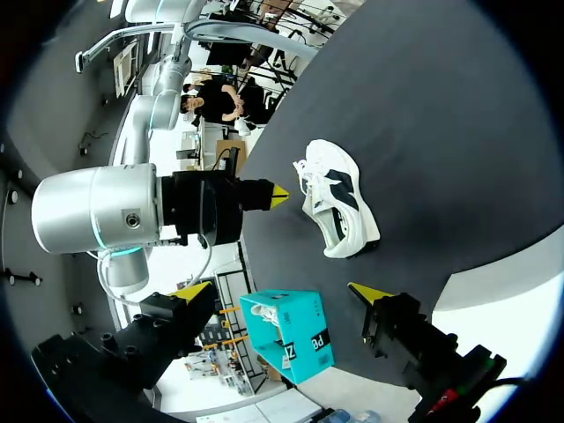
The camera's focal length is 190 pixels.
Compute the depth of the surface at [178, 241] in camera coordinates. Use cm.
23.2
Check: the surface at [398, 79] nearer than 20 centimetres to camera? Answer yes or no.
No
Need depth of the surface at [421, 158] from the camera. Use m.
0.250
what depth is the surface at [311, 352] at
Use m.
0.449
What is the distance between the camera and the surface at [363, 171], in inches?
14.6
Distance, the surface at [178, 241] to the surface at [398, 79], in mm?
495
